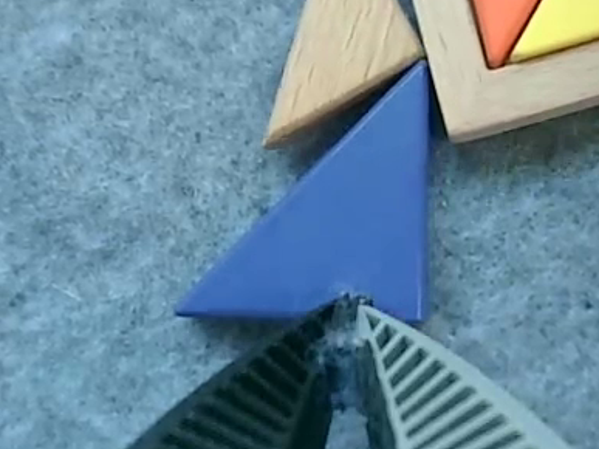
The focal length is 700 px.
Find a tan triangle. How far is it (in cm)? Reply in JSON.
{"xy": [347, 27], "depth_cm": 12.5}
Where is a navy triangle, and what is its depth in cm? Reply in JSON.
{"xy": [333, 220], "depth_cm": 12.2}
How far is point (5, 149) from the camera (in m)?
0.14
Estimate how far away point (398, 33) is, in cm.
12.4
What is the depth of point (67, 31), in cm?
14.3
